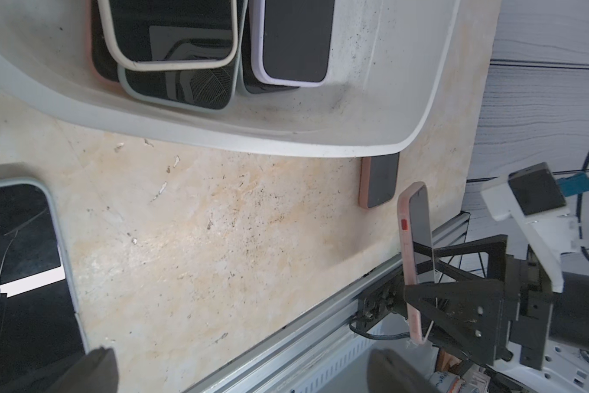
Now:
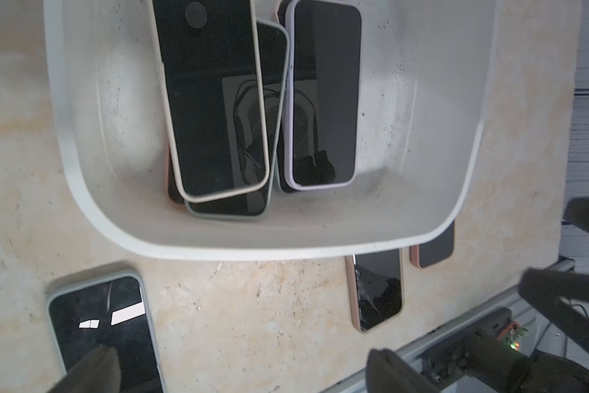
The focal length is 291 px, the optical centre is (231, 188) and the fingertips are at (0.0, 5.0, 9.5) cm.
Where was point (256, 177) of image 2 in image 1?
[221, 54]
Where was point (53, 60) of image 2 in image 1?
out of view
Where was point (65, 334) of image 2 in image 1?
out of view
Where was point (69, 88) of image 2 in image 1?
out of view
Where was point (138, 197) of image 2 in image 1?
[41, 61]
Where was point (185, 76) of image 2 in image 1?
out of view
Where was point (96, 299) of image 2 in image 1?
out of view
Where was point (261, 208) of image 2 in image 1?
[223, 101]
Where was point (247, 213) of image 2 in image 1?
[204, 106]
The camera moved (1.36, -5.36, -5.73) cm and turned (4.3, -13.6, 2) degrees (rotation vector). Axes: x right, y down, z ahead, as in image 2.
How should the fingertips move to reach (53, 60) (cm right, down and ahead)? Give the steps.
Match in image 1: out of view, so can't triangulate
Depth by eye ~ 14.6 cm
Right of the camera ~ -8.9 cm
Down from the camera ~ -6.1 cm
From the fingertips = (right, down, depth) - fingertips = (-8.9, -6.1, 14.6) - (0.0, 5.0, 9.5) = (-8.9, -11.1, 5.1) cm
Between the fingers? no
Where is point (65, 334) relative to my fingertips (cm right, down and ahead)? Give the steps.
Match in image 1: out of view, so can't triangulate
Depth by eye ~ 23.3 cm
Right of the camera ~ -13.4 cm
Down from the camera ~ 10.9 cm
From the fingertips = (right, down, depth) - fingertips = (-13.4, 10.9, 23.3) - (0.0, 5.0, 9.5) = (-13.4, 5.9, 13.8) cm
Between the fingers? no
